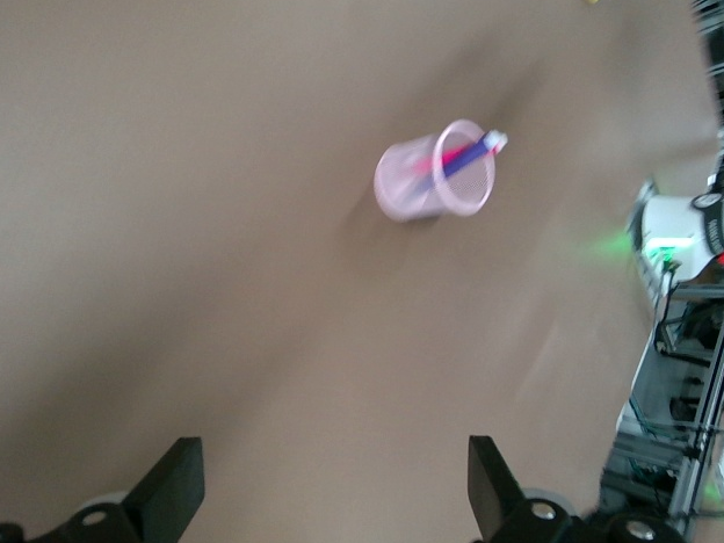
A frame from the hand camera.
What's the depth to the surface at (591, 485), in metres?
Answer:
0.818 m
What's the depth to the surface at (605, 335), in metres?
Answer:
0.868 m
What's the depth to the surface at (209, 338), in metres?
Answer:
0.393 m
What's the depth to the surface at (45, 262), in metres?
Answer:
0.322 m
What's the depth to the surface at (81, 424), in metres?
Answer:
0.332 m
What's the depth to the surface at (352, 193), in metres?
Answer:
0.495 m
